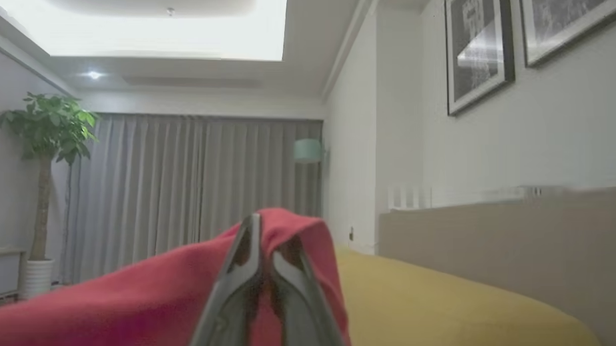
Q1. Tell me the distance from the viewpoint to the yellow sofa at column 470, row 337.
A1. 1.8 ft

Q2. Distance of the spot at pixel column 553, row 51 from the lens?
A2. 3.7 ft

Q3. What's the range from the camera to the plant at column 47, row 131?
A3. 9.0 ft

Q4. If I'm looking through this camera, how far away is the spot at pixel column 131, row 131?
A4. 12.3 ft

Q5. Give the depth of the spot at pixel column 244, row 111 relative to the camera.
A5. 12.8 ft

